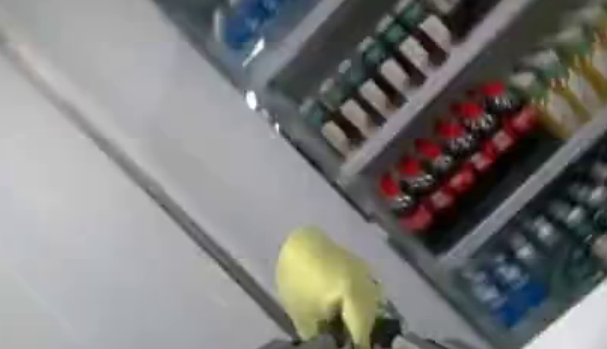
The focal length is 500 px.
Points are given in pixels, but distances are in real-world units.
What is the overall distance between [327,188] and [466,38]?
827 mm

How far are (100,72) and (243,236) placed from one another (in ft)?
2.81

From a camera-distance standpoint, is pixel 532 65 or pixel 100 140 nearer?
pixel 532 65

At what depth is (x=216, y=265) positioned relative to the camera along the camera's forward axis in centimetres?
205.2

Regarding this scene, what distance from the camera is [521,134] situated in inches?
49.04

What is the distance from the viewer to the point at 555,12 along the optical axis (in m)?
1.48

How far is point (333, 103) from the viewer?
135.7 cm

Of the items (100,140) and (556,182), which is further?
(100,140)

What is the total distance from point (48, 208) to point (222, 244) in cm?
73.0

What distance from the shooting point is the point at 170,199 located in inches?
80.74

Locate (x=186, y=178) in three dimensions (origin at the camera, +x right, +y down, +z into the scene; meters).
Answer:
(-0.471, 0.018, 2.035)

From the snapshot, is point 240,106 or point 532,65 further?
point 240,106

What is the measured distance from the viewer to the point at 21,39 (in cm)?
205.3

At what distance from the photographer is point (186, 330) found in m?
2.10

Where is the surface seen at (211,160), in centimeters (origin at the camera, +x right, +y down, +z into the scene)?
(-36.2, -5.4, 200.6)

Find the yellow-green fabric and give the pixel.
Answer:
(324, 288)

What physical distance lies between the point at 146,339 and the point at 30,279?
551 mm

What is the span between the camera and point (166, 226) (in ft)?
6.75
